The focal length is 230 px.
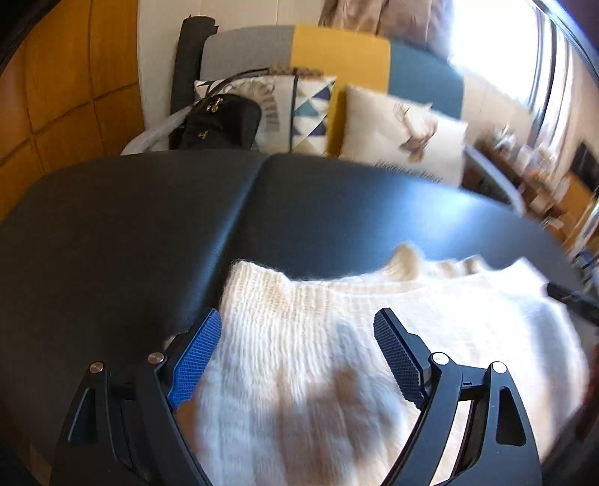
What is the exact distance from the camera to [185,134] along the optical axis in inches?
25.47

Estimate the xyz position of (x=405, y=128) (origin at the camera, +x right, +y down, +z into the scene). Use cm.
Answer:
(37.8, -41.8, 64.6)

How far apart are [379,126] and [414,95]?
0.896 ft

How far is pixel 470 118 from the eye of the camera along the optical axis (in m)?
0.874

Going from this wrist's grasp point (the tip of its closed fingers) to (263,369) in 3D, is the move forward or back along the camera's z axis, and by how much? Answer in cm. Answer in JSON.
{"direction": "back", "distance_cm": 2.6}

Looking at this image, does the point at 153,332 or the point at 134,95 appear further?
the point at 134,95

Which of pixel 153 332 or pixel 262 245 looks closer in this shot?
pixel 153 332

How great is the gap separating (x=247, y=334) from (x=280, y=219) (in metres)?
0.161

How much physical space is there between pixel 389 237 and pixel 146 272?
0.866ft

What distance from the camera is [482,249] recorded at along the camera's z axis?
0.831 ft

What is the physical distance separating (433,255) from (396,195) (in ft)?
0.396

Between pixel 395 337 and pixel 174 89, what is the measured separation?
3.817 feet

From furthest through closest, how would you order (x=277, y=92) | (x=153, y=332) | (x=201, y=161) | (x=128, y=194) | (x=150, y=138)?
1. (x=277, y=92)
2. (x=150, y=138)
3. (x=201, y=161)
4. (x=128, y=194)
5. (x=153, y=332)

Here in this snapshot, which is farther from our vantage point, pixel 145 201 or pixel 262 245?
pixel 145 201

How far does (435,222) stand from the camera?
0.922 feet

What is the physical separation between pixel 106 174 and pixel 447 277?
57.9 centimetres

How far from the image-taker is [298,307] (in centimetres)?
13.6

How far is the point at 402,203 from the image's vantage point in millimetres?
304

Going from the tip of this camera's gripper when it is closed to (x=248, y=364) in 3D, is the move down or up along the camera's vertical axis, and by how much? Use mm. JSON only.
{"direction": "down", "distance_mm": 23}

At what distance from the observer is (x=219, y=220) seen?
25.0cm

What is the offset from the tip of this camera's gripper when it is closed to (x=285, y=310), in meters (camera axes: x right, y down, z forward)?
(-0.005, 0.001, 0.002)

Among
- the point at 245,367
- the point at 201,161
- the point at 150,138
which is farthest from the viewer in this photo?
the point at 150,138

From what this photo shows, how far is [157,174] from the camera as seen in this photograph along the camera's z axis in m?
0.321

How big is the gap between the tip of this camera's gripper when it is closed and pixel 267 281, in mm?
26

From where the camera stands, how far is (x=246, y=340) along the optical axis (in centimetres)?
11.4

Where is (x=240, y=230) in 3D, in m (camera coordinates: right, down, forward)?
(-0.058, -0.021, 0.241)

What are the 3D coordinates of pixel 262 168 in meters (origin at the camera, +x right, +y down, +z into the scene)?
(-0.051, -0.127, 0.340)
